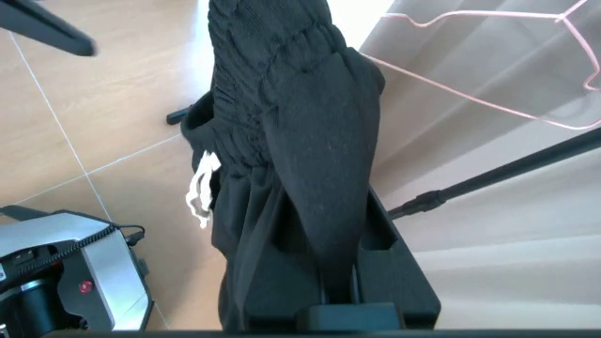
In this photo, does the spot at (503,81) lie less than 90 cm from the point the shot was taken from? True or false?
True

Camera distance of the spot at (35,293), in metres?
Around 0.777 m

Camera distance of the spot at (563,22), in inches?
Around 18.9 in

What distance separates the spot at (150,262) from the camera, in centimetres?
Around 105.1 cm

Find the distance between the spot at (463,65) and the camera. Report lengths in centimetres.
Around 63.0 cm

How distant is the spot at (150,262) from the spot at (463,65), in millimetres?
Around 1107 mm

